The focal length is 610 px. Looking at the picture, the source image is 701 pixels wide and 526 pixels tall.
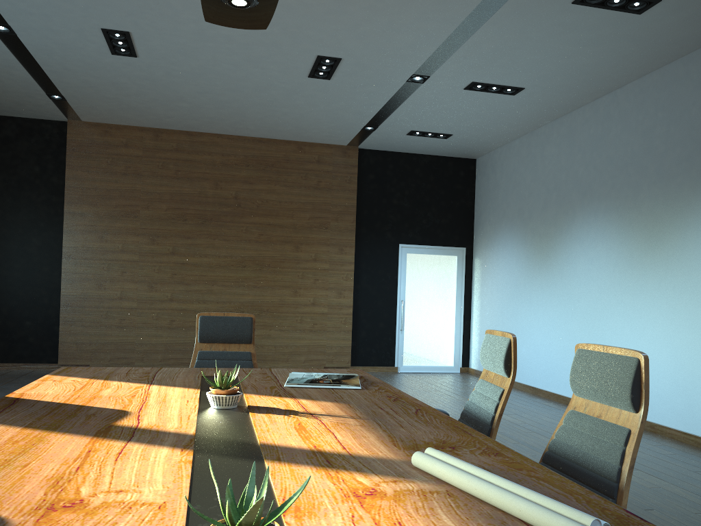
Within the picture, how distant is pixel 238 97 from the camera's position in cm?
765

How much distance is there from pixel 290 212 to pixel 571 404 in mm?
7749

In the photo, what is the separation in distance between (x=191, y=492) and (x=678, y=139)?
20.0 feet

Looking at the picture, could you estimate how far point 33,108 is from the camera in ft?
27.7

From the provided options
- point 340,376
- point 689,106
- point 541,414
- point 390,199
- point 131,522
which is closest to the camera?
point 131,522

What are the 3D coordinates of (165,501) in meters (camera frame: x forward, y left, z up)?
(1.35, 0.41, -0.47)

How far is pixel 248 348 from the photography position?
417 cm

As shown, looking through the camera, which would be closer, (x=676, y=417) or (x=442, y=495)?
(x=442, y=495)

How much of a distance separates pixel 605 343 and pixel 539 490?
233 inches

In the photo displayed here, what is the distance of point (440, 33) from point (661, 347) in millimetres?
3748

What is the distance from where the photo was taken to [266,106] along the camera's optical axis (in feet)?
26.2

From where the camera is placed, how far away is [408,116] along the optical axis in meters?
8.18

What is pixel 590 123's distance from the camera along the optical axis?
735cm

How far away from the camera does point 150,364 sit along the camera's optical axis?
922 centimetres

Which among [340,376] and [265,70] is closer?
[340,376]

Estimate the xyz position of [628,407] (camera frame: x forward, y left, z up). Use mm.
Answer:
(2033, -931, -391)

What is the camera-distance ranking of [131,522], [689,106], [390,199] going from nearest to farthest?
1. [131,522]
2. [689,106]
3. [390,199]

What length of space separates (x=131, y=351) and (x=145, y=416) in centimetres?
738

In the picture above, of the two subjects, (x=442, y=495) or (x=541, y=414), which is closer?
(x=442, y=495)

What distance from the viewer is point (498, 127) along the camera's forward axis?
854cm

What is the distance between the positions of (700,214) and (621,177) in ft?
4.18

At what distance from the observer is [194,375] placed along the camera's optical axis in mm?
3353

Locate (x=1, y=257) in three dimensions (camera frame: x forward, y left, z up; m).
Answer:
(8.85, 5.10, 0.48)
